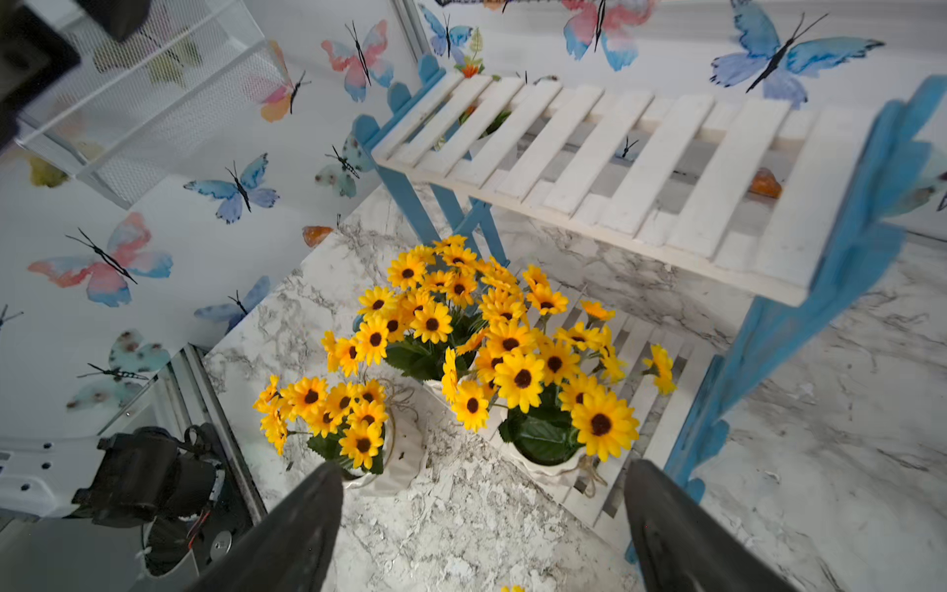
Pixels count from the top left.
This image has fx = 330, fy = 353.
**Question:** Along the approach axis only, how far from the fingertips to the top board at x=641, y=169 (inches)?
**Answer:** 4.6 in.

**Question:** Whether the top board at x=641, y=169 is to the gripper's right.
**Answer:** Yep.

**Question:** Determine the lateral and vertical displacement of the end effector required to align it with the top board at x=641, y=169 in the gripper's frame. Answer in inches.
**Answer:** Right: 3.3 in / up: 2.6 in.

